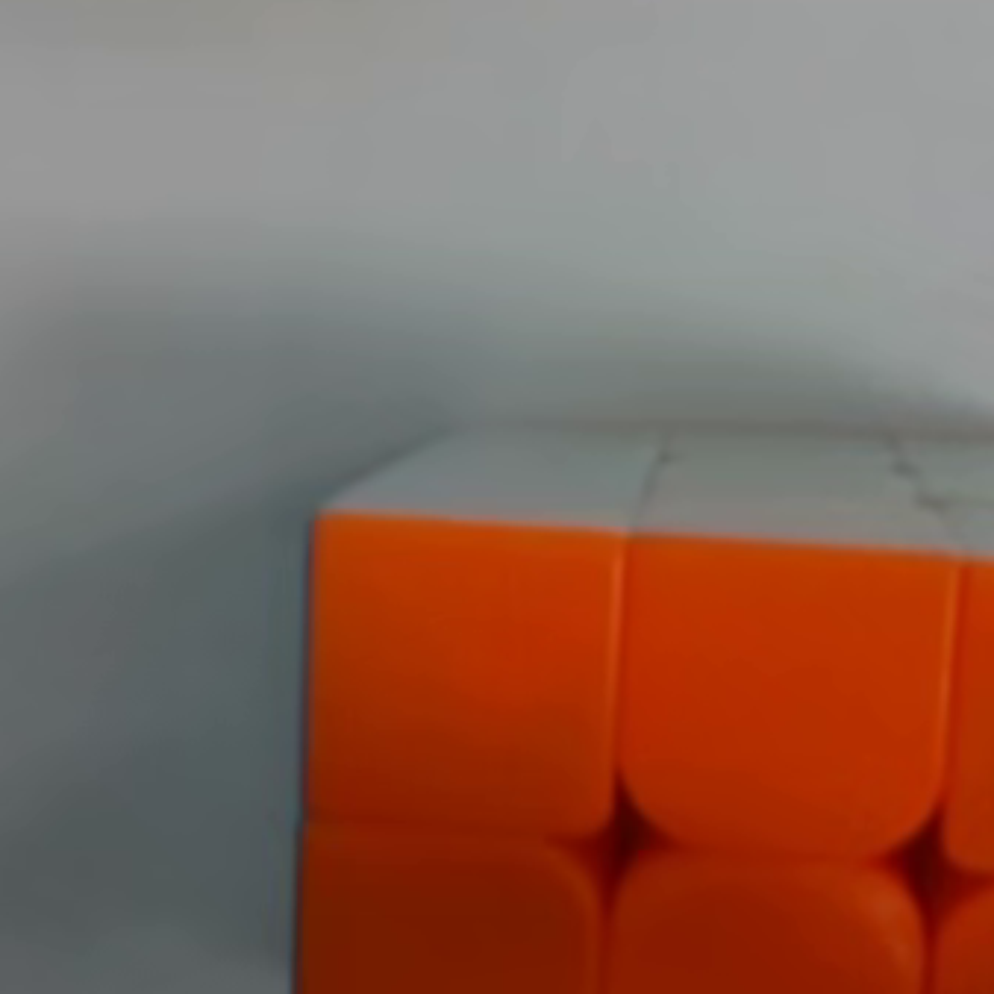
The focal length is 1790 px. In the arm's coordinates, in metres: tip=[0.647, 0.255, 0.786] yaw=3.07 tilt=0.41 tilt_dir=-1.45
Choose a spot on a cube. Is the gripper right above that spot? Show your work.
Cube: at (792, 798)
Where the gripper would land: (701, 941)
Error right in the image ≈ 0.007 m
Error up in the image ≈ 0.014 m
Image right, in the arm's axes = (cos(yaw), sin(yaw)) = (cos(3.07), sin(3.07)) = (-0.997, 0.072)
Image up, in the arm's axes = (-sin(yaw), cos(yaw)) = (-0.072, -0.997)
Move = error right × image right + error up × image up = 0.007 × (-0.997, 0.072) + 0.014 × (-0.072, -0.997) = (-0.008, -0.013) m
Target = tip + move = (0.647, 0.255) + (-0.008, -0.013) = (0.639, 0.242) m
Length of the move = √((-0.008)² + (-0.013)²) = 0.015 m
Lined up (within 0.02 m)? 0.015 < 0.02, so yes
